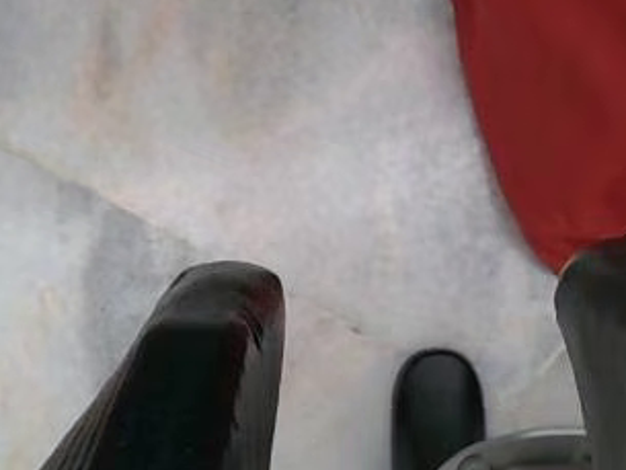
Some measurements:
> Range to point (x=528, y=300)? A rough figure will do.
62 cm.
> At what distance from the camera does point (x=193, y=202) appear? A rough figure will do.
64 cm.
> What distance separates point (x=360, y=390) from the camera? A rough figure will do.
63 cm.
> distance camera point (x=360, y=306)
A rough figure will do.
63 cm.
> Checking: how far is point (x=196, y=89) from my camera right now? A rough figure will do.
65 cm.
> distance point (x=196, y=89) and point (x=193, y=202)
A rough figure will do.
9 cm.
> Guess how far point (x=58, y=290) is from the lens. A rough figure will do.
65 cm.
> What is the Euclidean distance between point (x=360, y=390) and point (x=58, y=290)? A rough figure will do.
24 cm.
